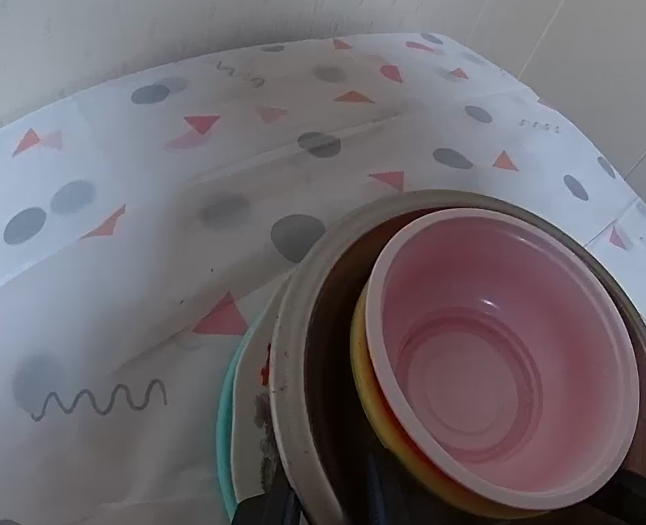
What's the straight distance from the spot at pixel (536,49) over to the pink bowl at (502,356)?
100.1 cm
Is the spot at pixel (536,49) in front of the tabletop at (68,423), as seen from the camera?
Nope
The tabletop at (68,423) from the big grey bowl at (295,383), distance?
11.2 cm
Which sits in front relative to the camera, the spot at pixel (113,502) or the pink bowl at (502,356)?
The spot at pixel (113,502)
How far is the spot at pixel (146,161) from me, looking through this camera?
24.1 cm
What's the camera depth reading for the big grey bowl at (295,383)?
11.0 cm
